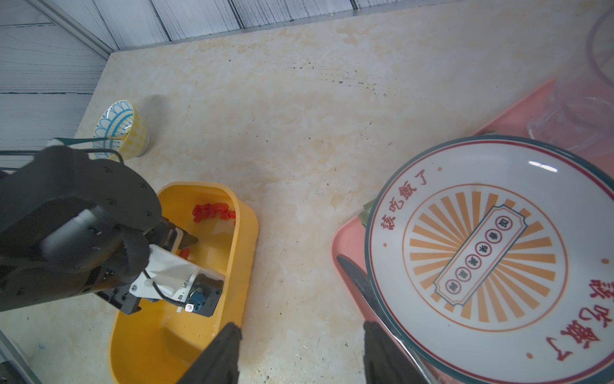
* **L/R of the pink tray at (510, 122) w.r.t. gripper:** right
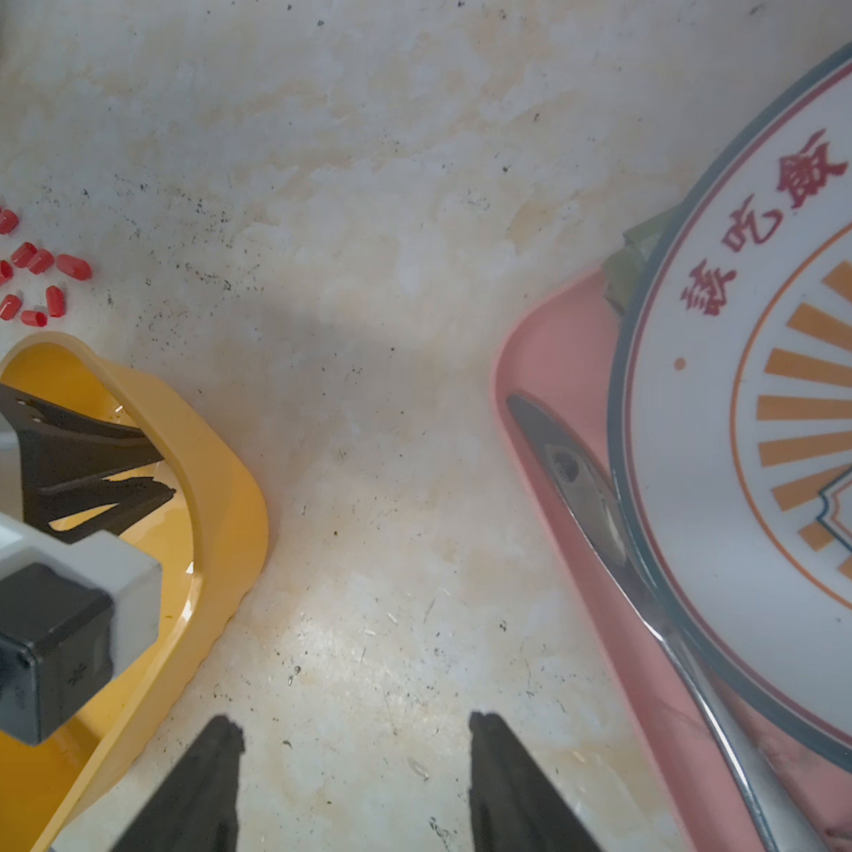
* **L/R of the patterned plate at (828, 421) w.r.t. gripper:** right
